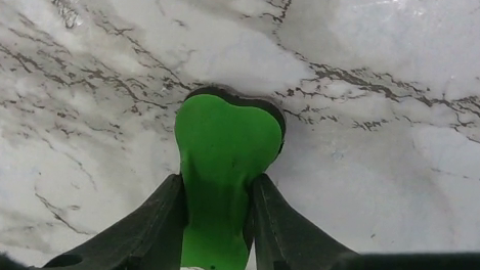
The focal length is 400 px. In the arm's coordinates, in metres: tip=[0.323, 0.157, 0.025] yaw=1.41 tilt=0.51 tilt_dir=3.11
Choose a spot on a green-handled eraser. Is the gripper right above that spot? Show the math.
Green-handled eraser: pixel (229, 133)
Where the gripper would land: (219, 183)
Offset right in the picture ≈ 0.005 m
Offset up in the picture ≈ 0.022 m
Picture right, in the arm's axes = (cos(yaw), sin(yaw)) = (cos(1.41), sin(1.41)) = (0.160, 0.987)
Picture up, in the arm's axes = (-sin(yaw), cos(yaw)) = (-0.987, 0.160)
Move = offset right · picture right + offset up · picture up = 0.005 · (0.160, 0.987) + 0.022 · (-0.987, 0.160) = (-0.021, 0.008) m
New position = tip + move = (0.323, 0.157) + (-0.021, 0.008) = (0.302, 0.165) m
Distance to move = √((-0.021)² + 0.008²) = 0.022 m
Lined up (within 0.02 m)? 0.022 ≥ 0.02, so no
